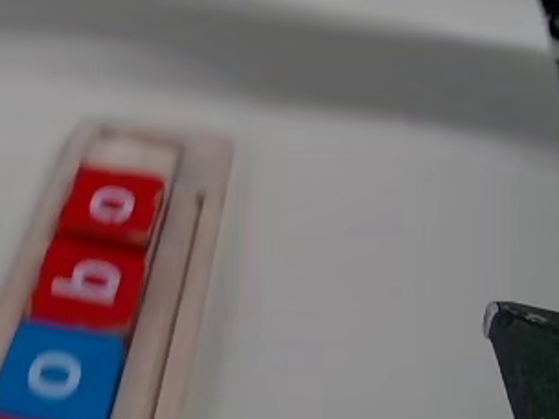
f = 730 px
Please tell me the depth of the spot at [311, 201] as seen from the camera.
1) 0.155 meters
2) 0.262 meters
2
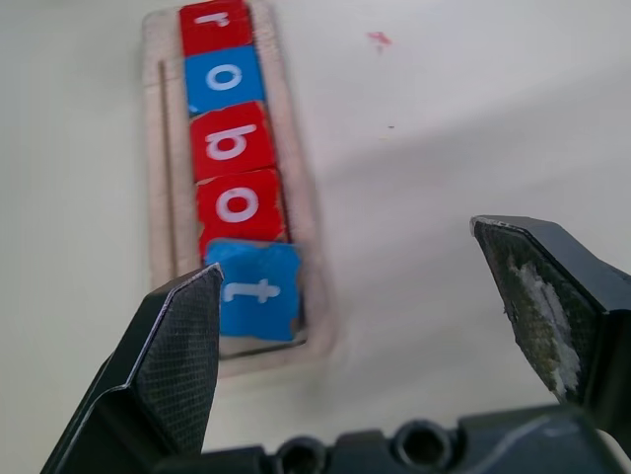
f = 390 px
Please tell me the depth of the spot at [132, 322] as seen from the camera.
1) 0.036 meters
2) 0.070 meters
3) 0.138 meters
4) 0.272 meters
2
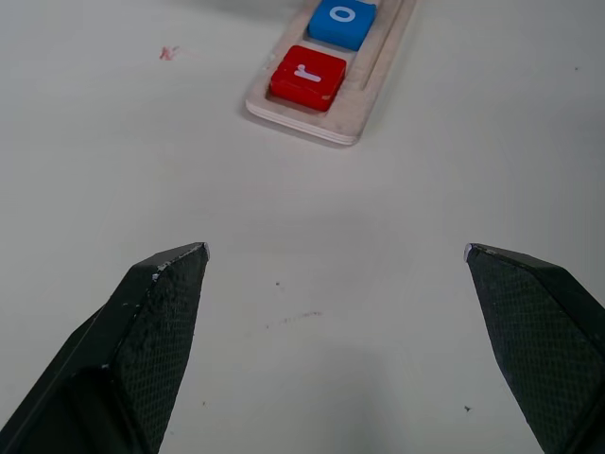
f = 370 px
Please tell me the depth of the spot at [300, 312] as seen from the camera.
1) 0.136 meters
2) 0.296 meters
1
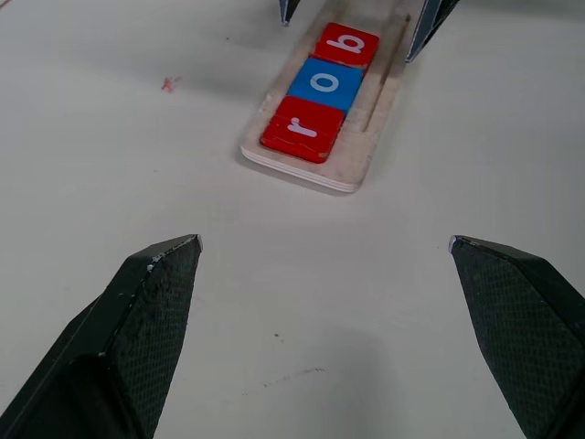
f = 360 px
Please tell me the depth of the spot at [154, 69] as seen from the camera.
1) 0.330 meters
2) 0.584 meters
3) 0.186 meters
3
